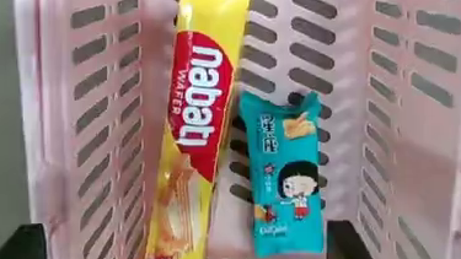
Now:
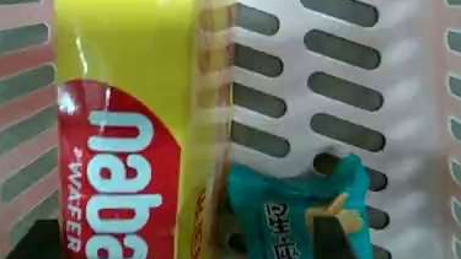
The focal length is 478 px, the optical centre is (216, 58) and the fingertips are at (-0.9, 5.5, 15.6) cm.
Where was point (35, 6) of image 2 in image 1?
out of view
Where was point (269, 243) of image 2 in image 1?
[261, 137]
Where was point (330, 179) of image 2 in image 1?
[298, 107]
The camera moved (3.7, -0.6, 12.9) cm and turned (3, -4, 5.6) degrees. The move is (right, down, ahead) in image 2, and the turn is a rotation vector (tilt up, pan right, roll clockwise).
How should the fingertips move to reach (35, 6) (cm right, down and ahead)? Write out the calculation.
Same point in image 1: out of view, so can't triangulate
Estimated depth ~ 18.7 cm
Right of the camera = (x - centre x) * depth / focal length = (35 - 216) * 18.7 / 478 = -7.1 cm
Down from the camera = (y - centre y) * depth / focal length = (6 - 58) * 18.7 / 478 = -2.0 cm
Offset = (right, down, depth) - fingertips = (-7.1, -2.0, 18.7) - (-0.9, 5.5, 15.6) = (-6.2, -7.5, 3.1) cm
Between the fingers? no
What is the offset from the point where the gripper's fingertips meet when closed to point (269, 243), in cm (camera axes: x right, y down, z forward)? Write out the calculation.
Same point in image 1: (261, 137)
Lens distortion: small
Corrected for the turn = (261, 137) rotated by (-3, 4, -5.6) degrees = (304, 157)
Disparity in y = 157 - 243 = -86 px
Pixels from centre = 157 - 58 = 99 px
Depth = (focal length * move down - pixels from centre * move ahead) / disparity = (478 * (-0.6) - 99 * 12.9) / (-86) = (-286.8 - 1277.1) / (-86) = -1563.9 / (-86) = 18.2 cm
Right of the camera = (x - centre x) * depth / focal length = (269 - 216) * 18.2 / 478 = 2.0 cm
Down from the camera = (y - centre y) * depth / focal length = (243 - 58) * 18.2 / 478 = 7.0 cm
Offset = (right, down, depth) - fingertips = (2.0, 7.0, 18.2) - (-0.9, 5.5, 15.6) = (2.9, 1.5, 2.6) cm
Between the fingers? no
